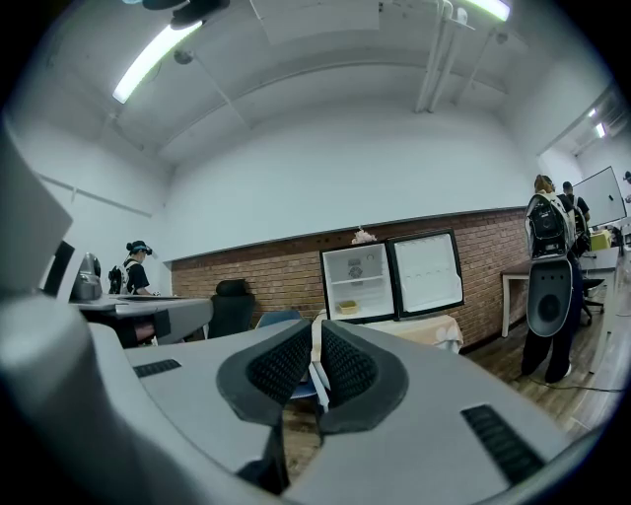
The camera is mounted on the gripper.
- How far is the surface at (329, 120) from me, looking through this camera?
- Its depth is about 141.0cm.
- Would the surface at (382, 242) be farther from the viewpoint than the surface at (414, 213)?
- No
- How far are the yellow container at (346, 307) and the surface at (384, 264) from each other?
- Roughly 38.1cm in a straight line.
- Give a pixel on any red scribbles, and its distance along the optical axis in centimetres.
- The camera can't see the red scribbles from here.
